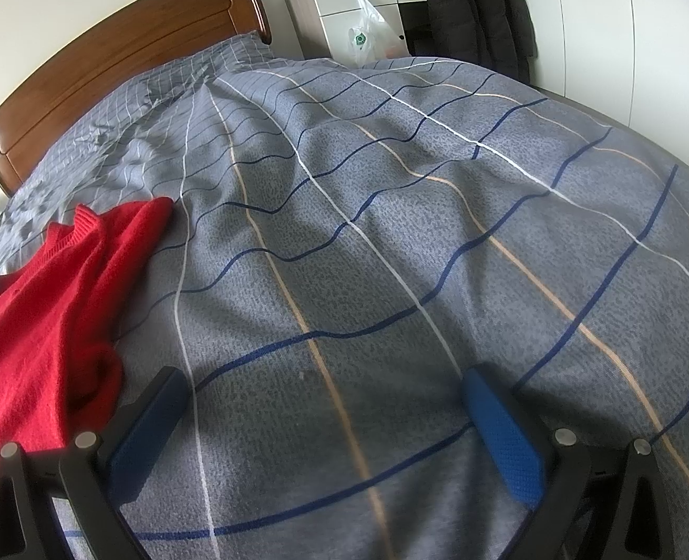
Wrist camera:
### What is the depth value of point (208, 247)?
15.8 centimeters

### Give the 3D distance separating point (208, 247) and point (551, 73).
192.0 centimeters

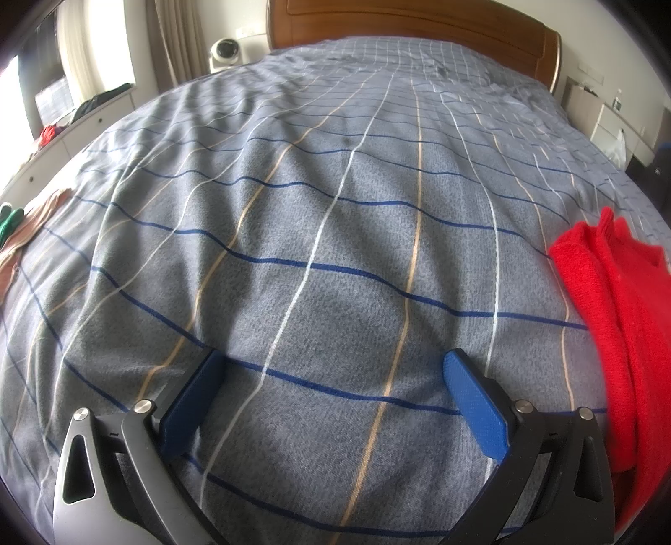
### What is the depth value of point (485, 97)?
48.5 centimeters

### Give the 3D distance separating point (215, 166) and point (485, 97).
72.9 centimeters

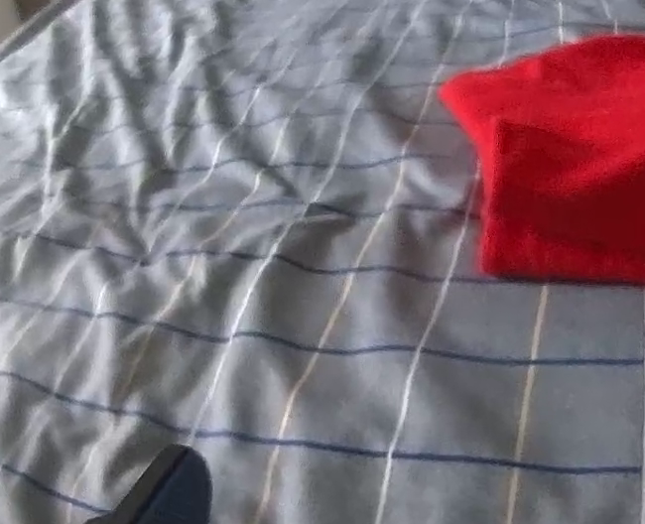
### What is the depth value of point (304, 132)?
43.7 centimeters

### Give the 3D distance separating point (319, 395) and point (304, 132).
23.0 centimeters

